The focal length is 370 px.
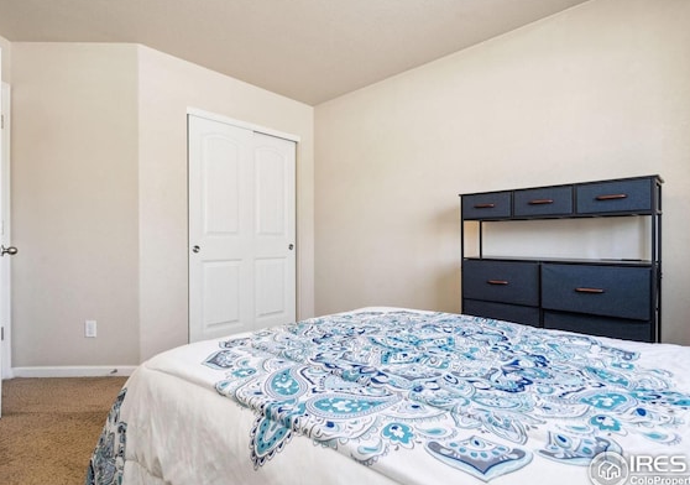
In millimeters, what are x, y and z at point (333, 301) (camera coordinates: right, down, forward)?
(-125, 629, 3892)

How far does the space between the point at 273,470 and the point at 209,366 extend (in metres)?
0.42

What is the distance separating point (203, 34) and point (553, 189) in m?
2.60

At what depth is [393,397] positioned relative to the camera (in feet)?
2.56

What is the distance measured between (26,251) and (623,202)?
13.0ft

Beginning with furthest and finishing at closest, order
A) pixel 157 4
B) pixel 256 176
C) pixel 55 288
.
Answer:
1. pixel 256 176
2. pixel 55 288
3. pixel 157 4

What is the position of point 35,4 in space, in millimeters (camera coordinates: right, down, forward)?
(-1957, -1502, 2346)

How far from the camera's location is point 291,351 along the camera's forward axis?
3.71 feet

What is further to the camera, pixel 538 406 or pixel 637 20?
pixel 637 20

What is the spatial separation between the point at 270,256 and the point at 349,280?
844 millimetres

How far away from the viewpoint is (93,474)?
3.83 feet

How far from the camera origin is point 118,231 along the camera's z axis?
2807mm

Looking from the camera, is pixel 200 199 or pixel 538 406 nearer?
pixel 538 406

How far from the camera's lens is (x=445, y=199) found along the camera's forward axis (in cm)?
300

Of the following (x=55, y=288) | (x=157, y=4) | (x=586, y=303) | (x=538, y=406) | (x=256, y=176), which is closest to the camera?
(x=538, y=406)

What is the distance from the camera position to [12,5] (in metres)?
2.35

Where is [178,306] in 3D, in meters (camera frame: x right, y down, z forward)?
(-1.38, 0.53, 3.03)

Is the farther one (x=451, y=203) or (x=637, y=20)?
(x=451, y=203)

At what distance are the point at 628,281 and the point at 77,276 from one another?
11.8 feet

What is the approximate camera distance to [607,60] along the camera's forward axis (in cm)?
226

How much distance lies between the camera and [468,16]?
249 centimetres

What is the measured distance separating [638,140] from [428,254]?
5.10 feet

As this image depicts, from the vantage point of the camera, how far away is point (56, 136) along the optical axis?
2793 millimetres
